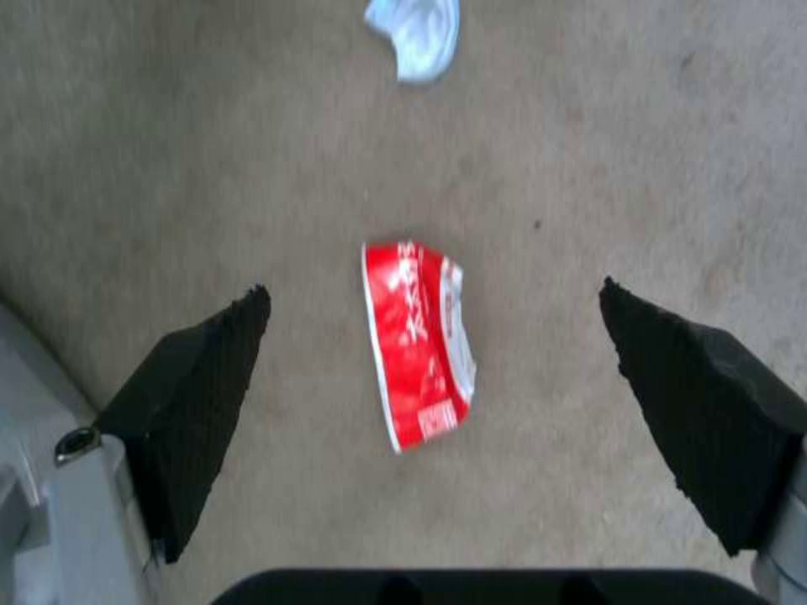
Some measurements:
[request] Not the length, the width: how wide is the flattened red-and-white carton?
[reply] I'd put it at 10.0 cm.
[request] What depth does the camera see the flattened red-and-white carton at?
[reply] 42.9 cm.
